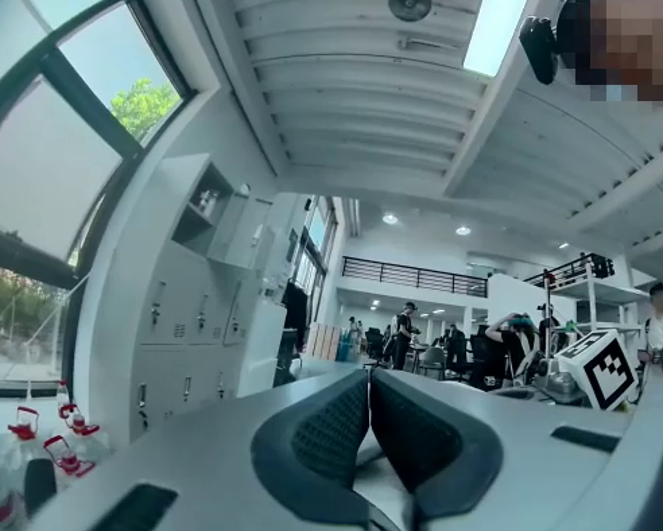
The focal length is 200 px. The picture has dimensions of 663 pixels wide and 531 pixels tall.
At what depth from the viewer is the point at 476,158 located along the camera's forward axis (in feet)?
5.32

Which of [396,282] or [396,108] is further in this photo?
[396,282]

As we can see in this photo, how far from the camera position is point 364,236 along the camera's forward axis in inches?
200.99

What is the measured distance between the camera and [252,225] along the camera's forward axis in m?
1.16

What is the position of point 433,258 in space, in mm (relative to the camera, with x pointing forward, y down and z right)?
(4588, -195, 2471)

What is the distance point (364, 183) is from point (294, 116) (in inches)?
40.07

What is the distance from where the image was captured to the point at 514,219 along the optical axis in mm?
1881

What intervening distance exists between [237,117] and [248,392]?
2313mm

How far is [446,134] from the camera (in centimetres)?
151.0

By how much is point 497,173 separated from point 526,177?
34.8 centimetres

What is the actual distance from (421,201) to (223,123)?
2.09 meters

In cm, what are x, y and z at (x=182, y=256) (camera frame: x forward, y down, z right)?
(90.0, -4.4, -71.1)

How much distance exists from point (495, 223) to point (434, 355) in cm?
258.4

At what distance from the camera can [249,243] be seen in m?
1.13

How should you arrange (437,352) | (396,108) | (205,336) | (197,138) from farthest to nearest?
1. (437,352)
2. (396,108)
3. (197,138)
4. (205,336)

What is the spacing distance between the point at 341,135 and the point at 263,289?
1680 millimetres

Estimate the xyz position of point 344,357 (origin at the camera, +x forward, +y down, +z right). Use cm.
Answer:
(551.9, 263.1, 30.8)

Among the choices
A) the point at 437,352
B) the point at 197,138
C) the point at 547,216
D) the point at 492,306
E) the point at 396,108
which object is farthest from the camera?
the point at 492,306

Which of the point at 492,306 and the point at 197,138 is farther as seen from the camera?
the point at 492,306

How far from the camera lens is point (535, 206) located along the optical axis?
5.883 ft

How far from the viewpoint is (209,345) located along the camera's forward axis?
1141 mm

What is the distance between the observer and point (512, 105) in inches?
38.72

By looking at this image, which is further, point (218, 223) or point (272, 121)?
point (272, 121)
